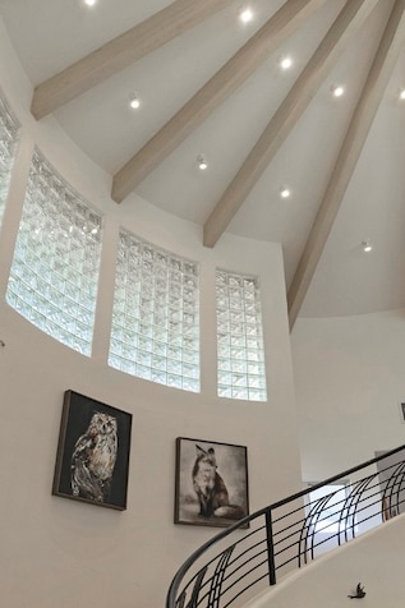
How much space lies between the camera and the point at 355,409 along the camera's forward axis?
8.68 m

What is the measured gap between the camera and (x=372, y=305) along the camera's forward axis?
934 cm

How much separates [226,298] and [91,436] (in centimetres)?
301

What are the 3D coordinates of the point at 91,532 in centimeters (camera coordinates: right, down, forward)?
(-89, 183, 490)

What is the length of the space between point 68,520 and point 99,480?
0.46 metres

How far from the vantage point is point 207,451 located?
19.9 ft

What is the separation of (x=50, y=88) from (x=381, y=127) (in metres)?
3.79

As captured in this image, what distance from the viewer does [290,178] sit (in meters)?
7.81

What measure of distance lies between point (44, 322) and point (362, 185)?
15.2 feet

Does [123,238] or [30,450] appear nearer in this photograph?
[30,450]

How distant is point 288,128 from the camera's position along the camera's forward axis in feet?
22.6

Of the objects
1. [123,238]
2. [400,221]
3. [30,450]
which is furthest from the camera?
[400,221]

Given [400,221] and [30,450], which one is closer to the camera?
[30,450]

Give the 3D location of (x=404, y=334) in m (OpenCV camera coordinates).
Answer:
(2.72, 0.43, 9.09)

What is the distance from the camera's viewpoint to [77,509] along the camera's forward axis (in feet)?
15.9

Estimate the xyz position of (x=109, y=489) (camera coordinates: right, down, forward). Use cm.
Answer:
(-78, 156, 516)

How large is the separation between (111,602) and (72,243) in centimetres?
326

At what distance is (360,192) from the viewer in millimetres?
8241

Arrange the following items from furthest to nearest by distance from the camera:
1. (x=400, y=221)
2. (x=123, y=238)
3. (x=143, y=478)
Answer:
(x=400, y=221) > (x=123, y=238) > (x=143, y=478)

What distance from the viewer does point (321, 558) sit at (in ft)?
14.3

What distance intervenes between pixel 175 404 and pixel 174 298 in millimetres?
1389

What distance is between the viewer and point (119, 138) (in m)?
6.69

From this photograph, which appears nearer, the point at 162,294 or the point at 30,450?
the point at 30,450
